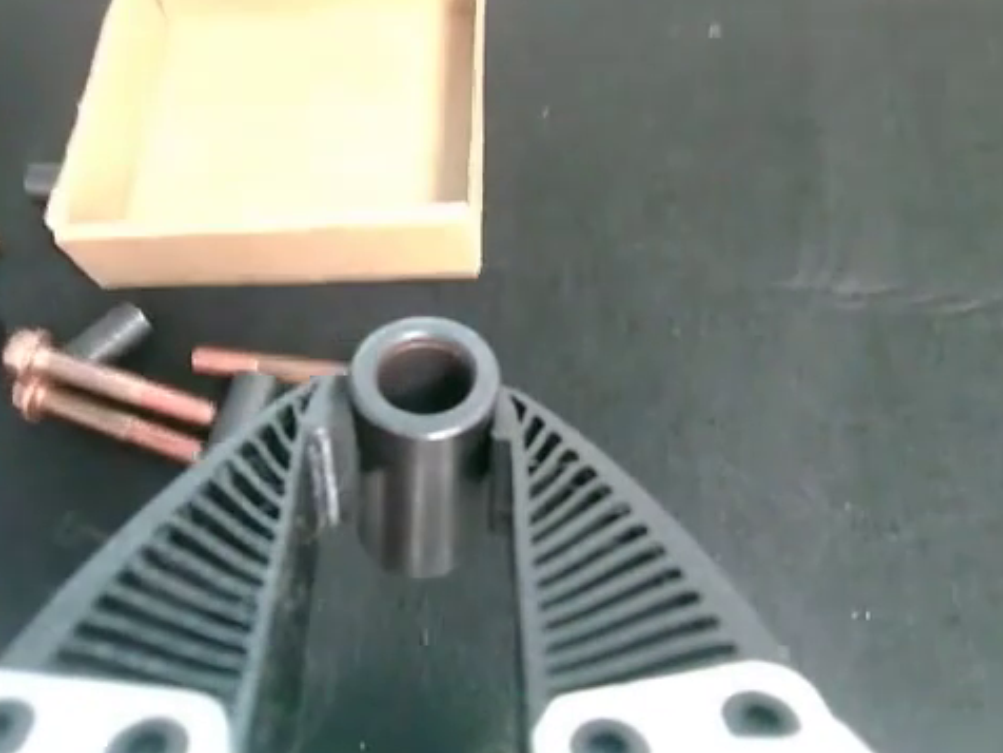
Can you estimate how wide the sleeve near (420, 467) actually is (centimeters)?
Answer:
1.7 cm
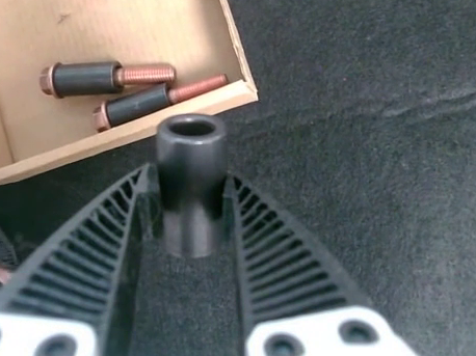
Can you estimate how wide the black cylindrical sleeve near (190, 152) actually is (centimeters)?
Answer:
1.7 cm
